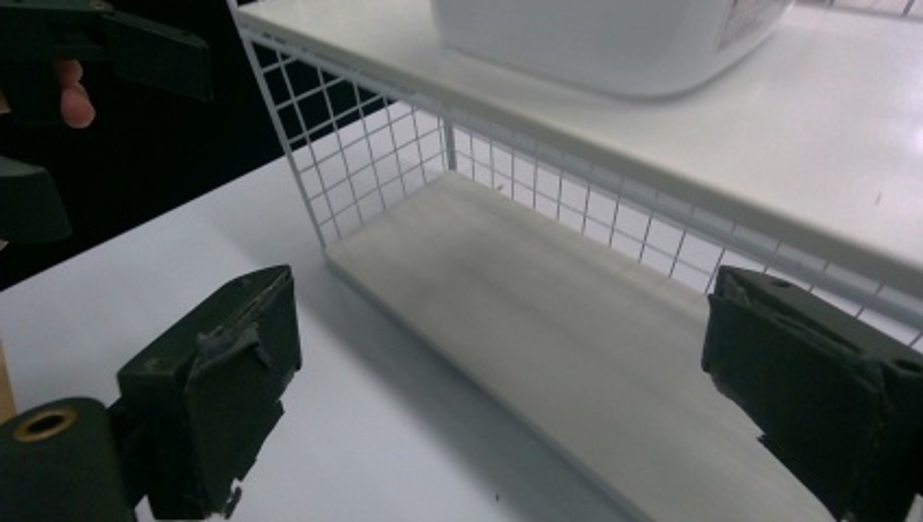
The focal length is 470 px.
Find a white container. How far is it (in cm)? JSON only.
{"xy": [630, 48], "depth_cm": 13.5}
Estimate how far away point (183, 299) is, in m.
0.394
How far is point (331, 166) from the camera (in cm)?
51.2
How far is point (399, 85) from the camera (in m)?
0.191
